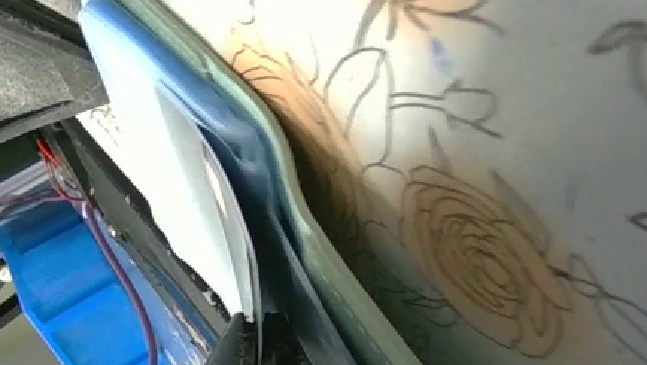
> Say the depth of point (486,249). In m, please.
Estimated at 0.076 metres.
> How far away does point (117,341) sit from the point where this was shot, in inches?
Somewhere near 32.0 inches.
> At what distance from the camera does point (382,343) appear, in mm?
Estimated at 104 millimetres.
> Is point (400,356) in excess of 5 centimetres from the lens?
Yes.
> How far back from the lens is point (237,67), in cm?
Depth: 11.1 centimetres.
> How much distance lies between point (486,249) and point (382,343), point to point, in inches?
It comes to 1.3 inches.
